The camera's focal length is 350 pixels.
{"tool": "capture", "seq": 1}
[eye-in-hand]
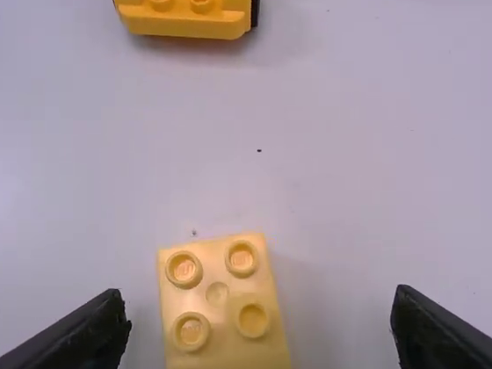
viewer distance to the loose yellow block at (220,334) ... 89 mm
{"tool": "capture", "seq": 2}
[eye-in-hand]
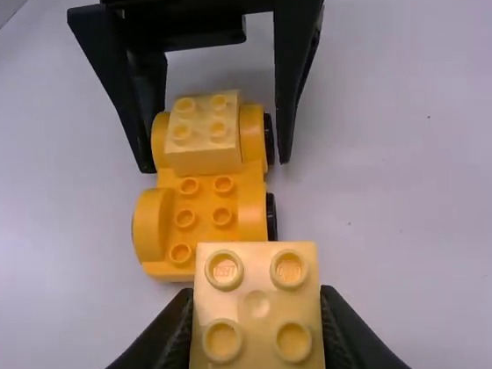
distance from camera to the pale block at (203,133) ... 151 mm
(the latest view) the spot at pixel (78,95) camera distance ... 240 mm
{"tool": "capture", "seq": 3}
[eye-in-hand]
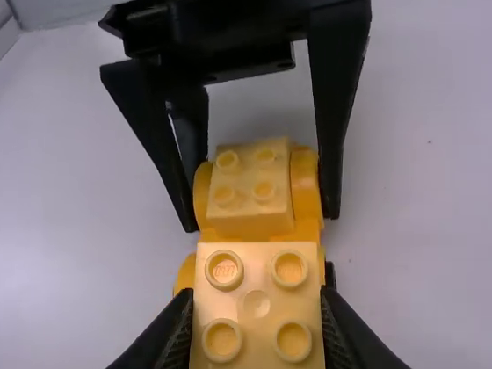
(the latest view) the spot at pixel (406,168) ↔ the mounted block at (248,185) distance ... 94 mm
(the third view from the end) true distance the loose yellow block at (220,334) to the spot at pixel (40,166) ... 93 mm
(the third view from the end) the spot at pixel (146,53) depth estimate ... 150 mm
